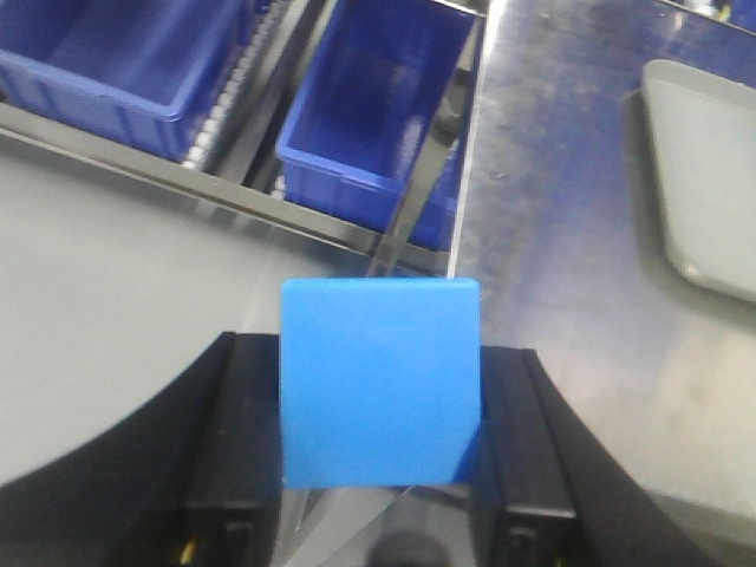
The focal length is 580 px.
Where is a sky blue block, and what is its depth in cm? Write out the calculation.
Pixel: (382, 353)
Endpoints: (379, 279), (381, 486)
Size in pixels = √((381 - 379)² + (486 - 279)²) = 207 px
Physical size ≈ 3.6 cm
Depth = focal length · physical size / size in pixels = 580 · 3.6 / 207 = 10.1 cm
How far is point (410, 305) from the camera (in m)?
0.100
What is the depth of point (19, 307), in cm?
106.5
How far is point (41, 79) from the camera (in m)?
0.909
